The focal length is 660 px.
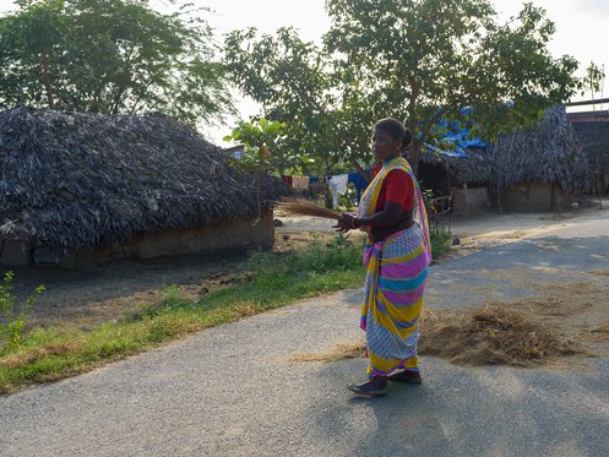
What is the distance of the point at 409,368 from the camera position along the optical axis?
4376mm

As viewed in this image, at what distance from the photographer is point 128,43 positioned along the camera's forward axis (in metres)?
19.8

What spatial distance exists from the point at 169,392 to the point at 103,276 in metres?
7.80

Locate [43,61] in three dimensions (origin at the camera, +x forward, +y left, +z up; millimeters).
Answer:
(18652, 7140, 4573)

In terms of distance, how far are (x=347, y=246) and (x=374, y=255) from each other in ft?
25.8

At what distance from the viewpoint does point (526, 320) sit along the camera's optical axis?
5.75 metres

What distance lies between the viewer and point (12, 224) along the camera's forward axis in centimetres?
1130

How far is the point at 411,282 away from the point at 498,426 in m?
1.00

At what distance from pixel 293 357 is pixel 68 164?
8849 mm

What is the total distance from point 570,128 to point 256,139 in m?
16.7

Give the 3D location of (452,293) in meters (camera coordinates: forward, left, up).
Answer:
(7.71, -1.75, -0.77)

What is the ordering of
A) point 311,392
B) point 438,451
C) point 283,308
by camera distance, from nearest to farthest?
1. point 438,451
2. point 311,392
3. point 283,308

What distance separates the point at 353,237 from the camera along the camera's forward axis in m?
15.8

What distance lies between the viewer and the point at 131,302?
31.5 ft

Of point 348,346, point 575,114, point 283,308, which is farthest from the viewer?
point 575,114

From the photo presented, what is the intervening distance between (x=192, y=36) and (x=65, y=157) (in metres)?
9.36

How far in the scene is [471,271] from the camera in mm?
9421

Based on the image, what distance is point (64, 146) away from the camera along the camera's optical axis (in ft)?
43.1

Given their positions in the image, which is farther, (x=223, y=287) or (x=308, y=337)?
(x=223, y=287)

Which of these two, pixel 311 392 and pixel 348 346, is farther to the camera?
pixel 348 346

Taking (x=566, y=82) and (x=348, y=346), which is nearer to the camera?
(x=348, y=346)

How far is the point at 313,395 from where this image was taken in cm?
429

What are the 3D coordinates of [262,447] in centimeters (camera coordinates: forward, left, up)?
(350, 22, -116)
